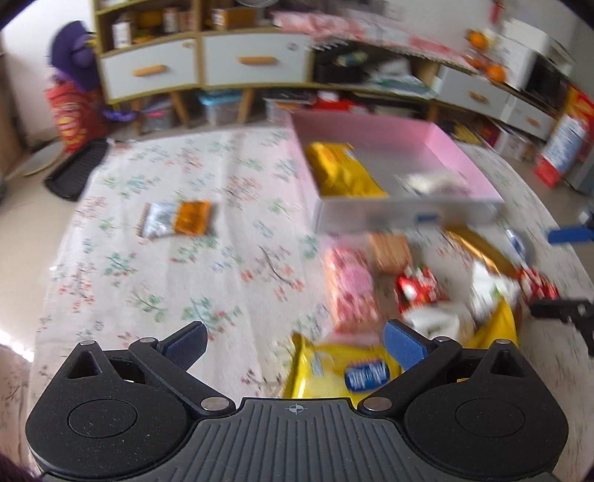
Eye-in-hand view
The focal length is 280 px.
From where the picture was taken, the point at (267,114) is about 1.06 metres away.
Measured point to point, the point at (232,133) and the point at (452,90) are 1.07 metres apart.
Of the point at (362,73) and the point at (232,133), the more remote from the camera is the point at (362,73).
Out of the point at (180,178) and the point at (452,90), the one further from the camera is the point at (452,90).
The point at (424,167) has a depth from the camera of 0.38 metres.
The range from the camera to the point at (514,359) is 0.07 metres.
